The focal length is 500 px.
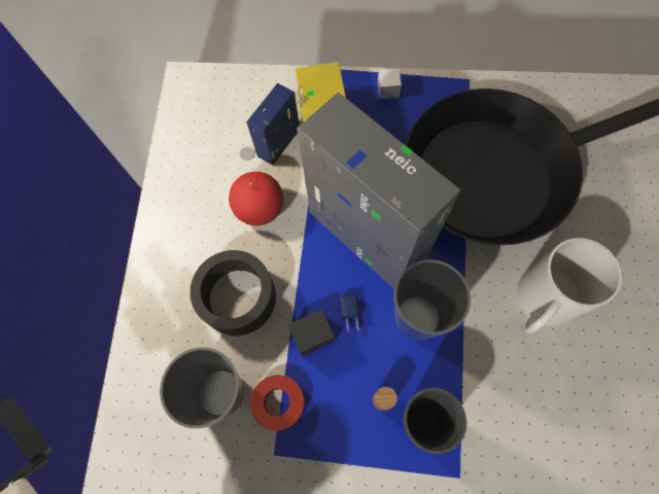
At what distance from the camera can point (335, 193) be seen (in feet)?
1.871

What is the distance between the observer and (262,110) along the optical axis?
2.179 ft

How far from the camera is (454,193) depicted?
480mm

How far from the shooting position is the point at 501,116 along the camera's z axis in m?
0.743

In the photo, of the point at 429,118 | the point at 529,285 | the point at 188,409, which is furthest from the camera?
the point at 429,118

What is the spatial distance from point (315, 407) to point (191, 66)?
55.7 centimetres

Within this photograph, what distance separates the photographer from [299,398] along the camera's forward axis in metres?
0.611

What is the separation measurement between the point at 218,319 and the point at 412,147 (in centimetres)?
35.2

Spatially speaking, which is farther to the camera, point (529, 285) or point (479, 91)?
point (479, 91)

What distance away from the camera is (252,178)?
0.660 metres

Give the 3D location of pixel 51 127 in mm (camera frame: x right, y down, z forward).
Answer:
(-496, -214, 901)

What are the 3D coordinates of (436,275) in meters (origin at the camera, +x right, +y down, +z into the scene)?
(0.126, 0.033, 0.594)

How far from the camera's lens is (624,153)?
0.733 metres

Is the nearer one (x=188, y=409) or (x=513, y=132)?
(x=188, y=409)

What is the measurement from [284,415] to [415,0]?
1.519 meters

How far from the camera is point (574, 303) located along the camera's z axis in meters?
0.554

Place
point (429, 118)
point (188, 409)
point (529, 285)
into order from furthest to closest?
point (429, 118) > point (529, 285) > point (188, 409)

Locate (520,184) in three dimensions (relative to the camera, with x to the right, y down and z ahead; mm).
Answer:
(271, -88, 716)

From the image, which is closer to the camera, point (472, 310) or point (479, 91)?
point (472, 310)

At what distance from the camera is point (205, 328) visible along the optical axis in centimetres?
66.2

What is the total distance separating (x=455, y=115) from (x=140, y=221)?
481mm

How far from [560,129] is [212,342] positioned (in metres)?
0.557

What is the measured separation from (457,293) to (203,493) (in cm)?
38.0
